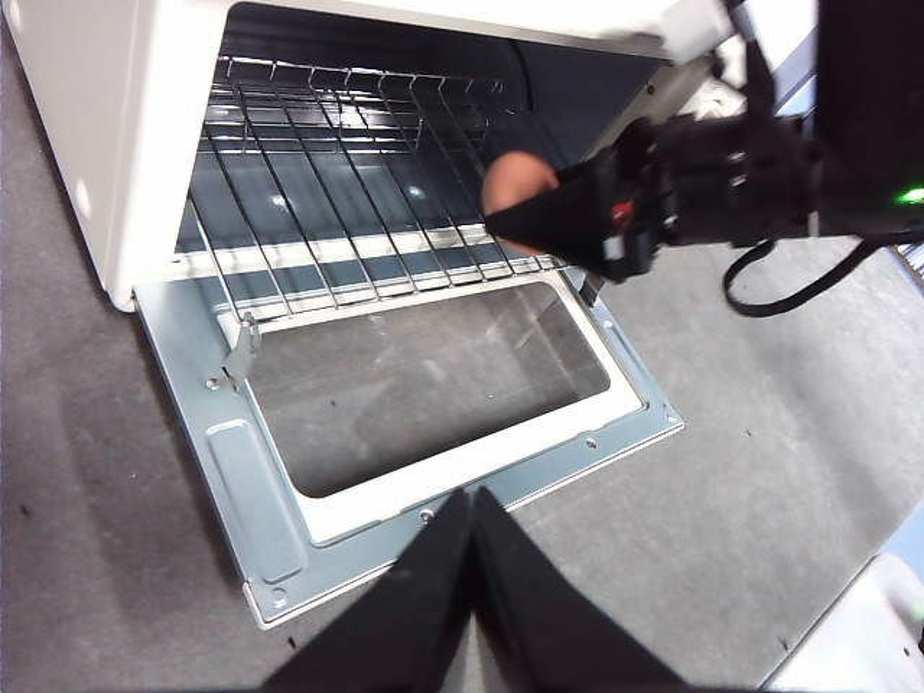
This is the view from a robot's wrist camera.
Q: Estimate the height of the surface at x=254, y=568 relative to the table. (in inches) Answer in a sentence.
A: Its height is 1.2 inches.
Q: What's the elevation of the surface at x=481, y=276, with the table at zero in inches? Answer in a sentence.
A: Its height is 1.7 inches.
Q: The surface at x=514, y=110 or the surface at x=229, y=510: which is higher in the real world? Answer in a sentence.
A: The surface at x=514, y=110 is higher.
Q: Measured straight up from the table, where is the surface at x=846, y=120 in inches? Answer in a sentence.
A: It's 9.7 inches up.
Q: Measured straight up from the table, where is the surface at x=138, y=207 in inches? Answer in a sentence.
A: Its height is 3.9 inches.
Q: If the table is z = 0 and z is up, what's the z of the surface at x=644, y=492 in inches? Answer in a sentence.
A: Its height is 0.0 inches.
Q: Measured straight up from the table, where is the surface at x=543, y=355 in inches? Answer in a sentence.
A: It's 0.0 inches up.
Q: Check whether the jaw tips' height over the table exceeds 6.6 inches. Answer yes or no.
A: yes
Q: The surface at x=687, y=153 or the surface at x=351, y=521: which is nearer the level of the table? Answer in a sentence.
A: It's the surface at x=351, y=521.
